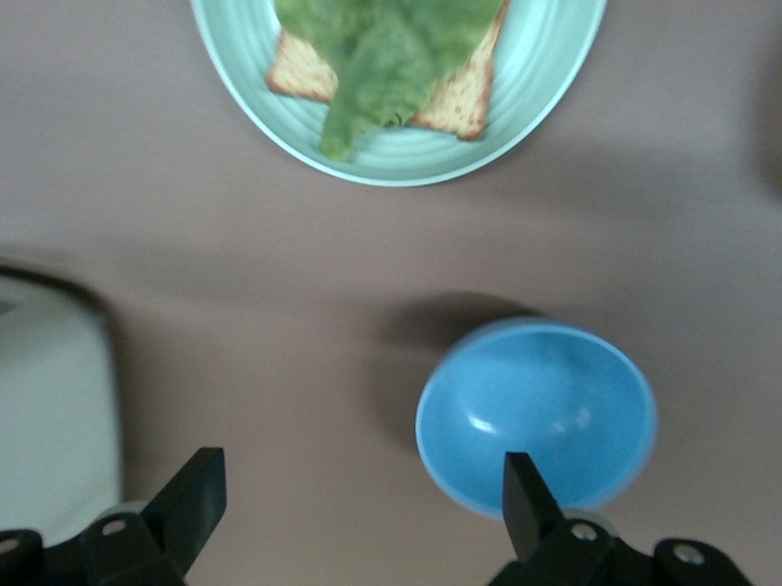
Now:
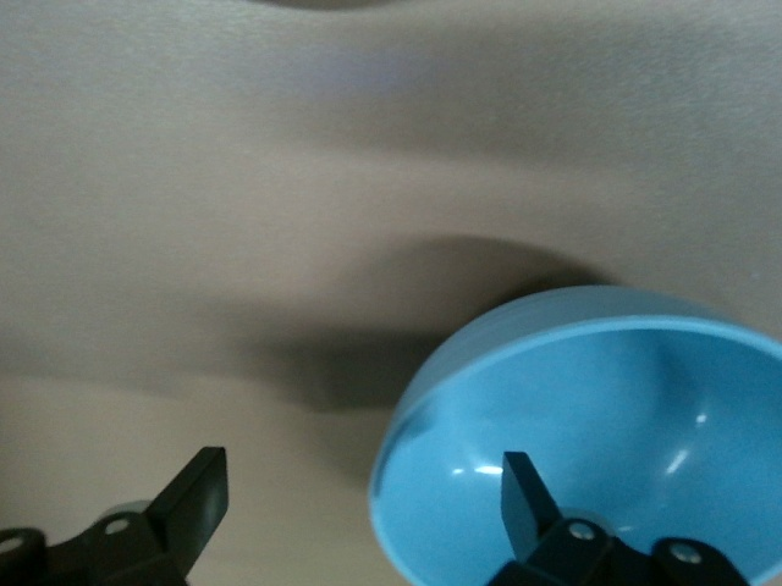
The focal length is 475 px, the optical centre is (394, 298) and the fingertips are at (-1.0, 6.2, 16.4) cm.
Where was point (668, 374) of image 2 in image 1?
[579, 366]
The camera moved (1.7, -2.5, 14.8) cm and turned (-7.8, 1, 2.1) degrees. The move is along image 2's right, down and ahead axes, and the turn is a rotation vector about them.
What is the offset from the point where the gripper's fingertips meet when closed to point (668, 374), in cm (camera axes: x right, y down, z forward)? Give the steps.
In image 1: (579, 366)
Lens distortion: small
Corrected for the turn = (579, 366) rotated by (7.8, -1, -2.1) degrees = (569, 294)
Shift in x = 569 - 668 = -99 px
Pixels from centre = 569 - 394 = 175 px
Depth = (focal length × move right - pixels from centre × move ahead) / shift = (475 × 1.7 - 175 × 14.8) / (-99) = (807.5 - 2590) / (-99) = -1782.5 / (-99) = 18.0 cm
Right of the camera = (x - centre x) × depth / focal length = (668 - 394) × 18.0 / 475 = 10.4 cm
Down from the camera = (y - centre y) × depth / focal length = (374 - 298) × 18.0 / 475 = 2.9 cm
Offset = (right, down, depth) - fingertips = (10.4, 2.9, 18.0) - (-1.0, 6.2, 16.4) = (11.4, -3.3, 1.6) cm
Between the fingers? no
